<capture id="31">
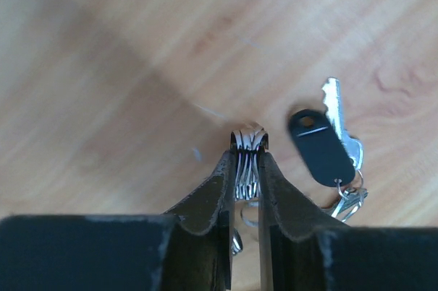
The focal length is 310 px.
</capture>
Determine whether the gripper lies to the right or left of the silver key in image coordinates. left
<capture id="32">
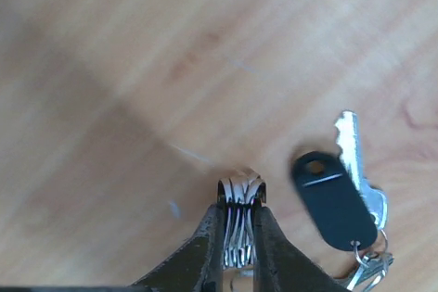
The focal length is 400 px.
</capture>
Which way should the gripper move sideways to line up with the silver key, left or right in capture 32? right
